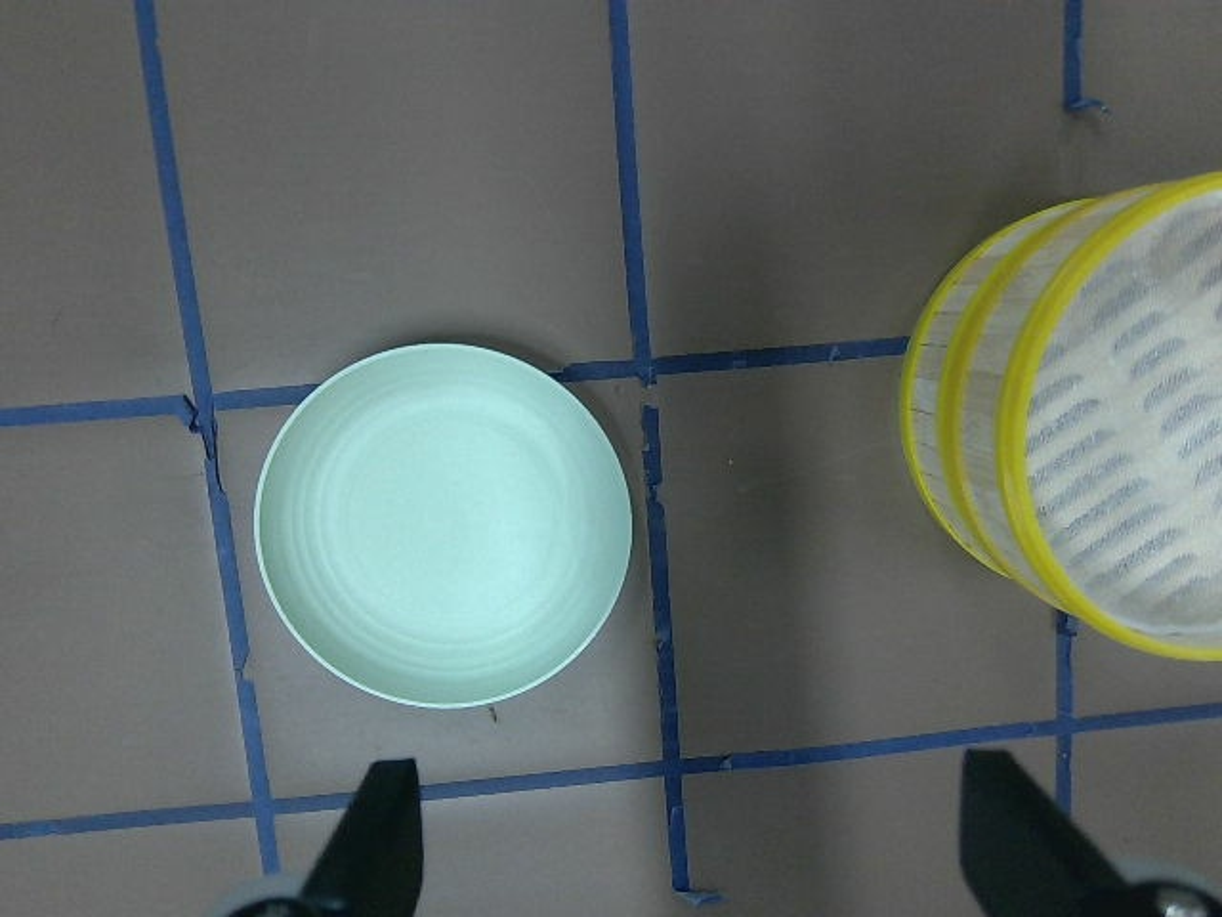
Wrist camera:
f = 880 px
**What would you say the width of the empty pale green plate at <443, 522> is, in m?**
0.203 meters

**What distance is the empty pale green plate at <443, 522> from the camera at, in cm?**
49.4 centimeters

